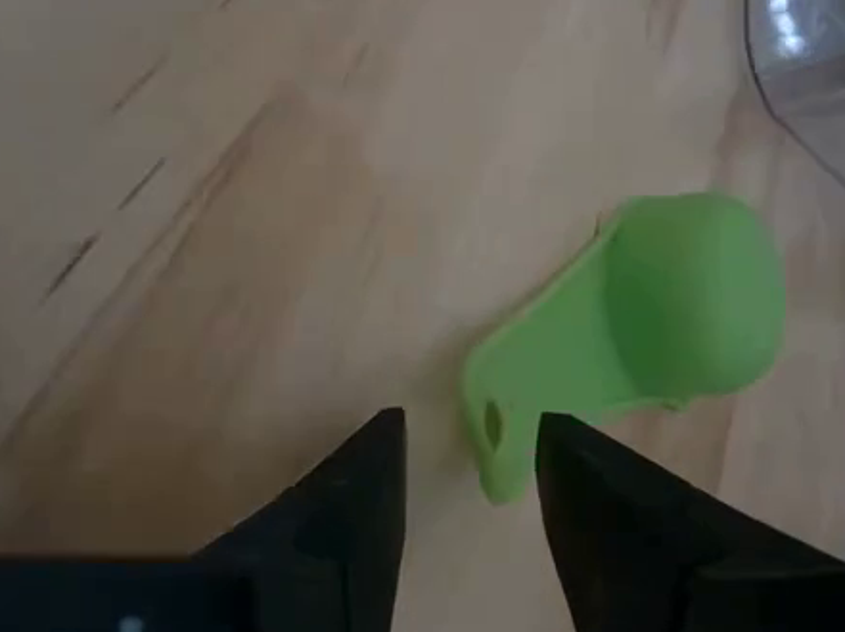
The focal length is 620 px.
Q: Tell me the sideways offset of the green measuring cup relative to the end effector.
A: 4.8 cm right.
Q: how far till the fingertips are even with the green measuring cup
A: 5.3 cm.
